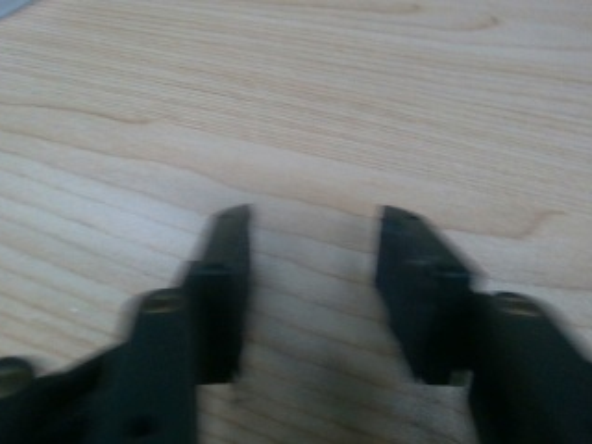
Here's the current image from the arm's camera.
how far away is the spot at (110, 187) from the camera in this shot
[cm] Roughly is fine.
12 centimeters

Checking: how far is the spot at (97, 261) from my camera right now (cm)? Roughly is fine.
11 centimeters

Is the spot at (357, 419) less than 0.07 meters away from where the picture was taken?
nope

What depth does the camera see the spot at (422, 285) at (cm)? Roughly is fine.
7 centimeters

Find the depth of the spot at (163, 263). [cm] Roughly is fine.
11 centimeters

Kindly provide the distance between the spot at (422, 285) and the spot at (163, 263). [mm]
71 millimeters

